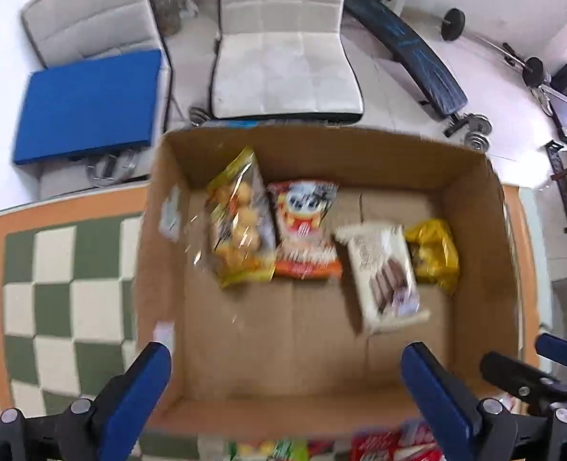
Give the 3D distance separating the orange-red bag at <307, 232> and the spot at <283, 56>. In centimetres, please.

76.6 cm

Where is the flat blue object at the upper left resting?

The flat blue object is on the seat of a chair.

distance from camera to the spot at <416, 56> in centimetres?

123.4 cm

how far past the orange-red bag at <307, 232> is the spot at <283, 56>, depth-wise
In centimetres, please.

52.0 cm

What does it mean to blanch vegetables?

Boil them briefly, then cool them quickly.

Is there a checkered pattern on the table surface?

Yes, there is.

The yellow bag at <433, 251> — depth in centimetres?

30.6 cm

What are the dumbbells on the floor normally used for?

They are normally lifted for exercise to build strength.

